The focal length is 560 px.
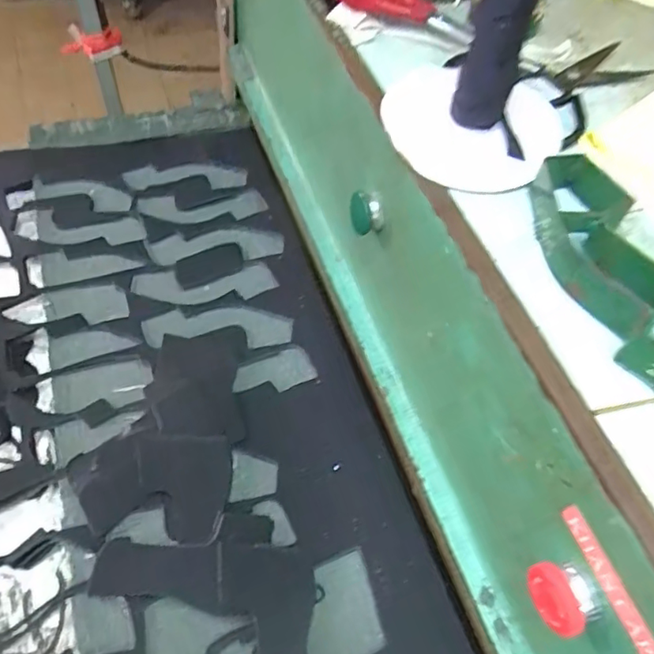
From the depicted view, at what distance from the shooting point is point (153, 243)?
731 millimetres

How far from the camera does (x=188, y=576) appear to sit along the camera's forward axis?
507 millimetres

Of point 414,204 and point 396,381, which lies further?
point 396,381

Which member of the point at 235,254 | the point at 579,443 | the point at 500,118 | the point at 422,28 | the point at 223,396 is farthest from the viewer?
the point at 235,254

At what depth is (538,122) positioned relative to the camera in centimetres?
42.5

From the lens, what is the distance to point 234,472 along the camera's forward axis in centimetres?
57.3

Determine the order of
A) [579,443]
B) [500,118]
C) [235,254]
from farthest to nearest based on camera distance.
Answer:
1. [235,254]
2. [500,118]
3. [579,443]

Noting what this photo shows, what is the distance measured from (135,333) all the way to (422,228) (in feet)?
1.28

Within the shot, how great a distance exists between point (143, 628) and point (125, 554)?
0.06m

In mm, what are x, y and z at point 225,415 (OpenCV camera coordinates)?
(-110, 96, 600)

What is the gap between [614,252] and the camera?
0.35 metres

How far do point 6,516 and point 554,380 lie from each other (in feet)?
1.77

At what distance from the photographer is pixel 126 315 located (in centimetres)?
66.4

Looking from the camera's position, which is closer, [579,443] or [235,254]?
[579,443]

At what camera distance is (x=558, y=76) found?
471mm

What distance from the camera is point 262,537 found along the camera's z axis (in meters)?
0.52

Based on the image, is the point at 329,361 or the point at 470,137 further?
the point at 329,361

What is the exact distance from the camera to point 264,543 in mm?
519

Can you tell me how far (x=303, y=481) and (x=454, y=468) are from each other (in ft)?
0.56

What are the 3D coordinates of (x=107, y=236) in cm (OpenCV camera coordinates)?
(-29.0, -12.0, 73.6)

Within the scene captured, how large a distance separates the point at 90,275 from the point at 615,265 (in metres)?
0.59

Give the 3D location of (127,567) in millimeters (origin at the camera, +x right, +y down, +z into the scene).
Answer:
(-183, 220, 508)

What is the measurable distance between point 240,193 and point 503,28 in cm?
47.8
